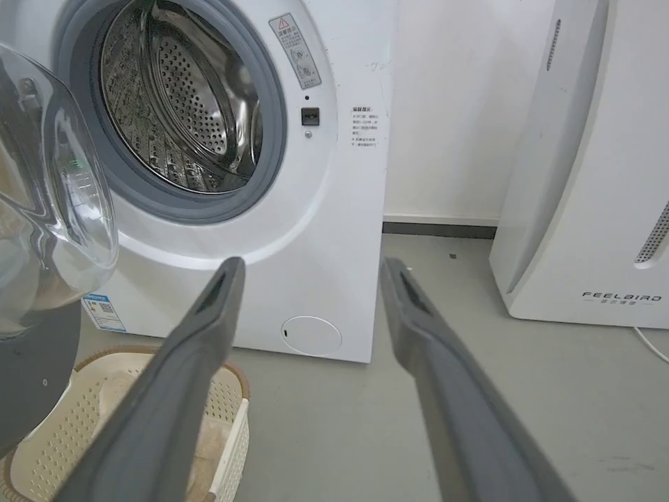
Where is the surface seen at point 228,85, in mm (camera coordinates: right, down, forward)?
(-231, -360, 718)

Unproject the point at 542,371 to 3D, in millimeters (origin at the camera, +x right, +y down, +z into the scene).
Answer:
(399, 231, 688)

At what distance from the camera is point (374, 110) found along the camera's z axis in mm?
396

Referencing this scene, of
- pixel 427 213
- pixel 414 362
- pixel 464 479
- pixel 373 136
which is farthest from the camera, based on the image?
pixel 427 213

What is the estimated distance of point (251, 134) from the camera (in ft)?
2.520

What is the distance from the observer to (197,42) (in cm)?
65.1

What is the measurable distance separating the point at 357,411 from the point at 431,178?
637 millimetres

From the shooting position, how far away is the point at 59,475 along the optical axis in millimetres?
449

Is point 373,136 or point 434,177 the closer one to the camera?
point 373,136

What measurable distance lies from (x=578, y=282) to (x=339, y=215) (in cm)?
52.6

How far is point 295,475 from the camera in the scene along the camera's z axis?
529 mm

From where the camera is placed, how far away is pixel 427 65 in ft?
2.630

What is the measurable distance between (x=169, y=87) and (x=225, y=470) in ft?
2.272

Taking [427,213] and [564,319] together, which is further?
[427,213]

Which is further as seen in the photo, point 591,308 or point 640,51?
point 591,308

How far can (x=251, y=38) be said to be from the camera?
0.380m

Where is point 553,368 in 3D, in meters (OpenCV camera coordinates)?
(0.424, 0.228, 0.693)

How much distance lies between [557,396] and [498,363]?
106 mm

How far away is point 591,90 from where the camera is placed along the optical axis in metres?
0.523

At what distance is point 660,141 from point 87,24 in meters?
0.808

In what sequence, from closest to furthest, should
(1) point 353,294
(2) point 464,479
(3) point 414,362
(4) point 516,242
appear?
(2) point 464,479 < (3) point 414,362 < (1) point 353,294 < (4) point 516,242

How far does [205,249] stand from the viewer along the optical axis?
1.862 feet

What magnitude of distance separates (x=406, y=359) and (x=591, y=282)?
765 millimetres
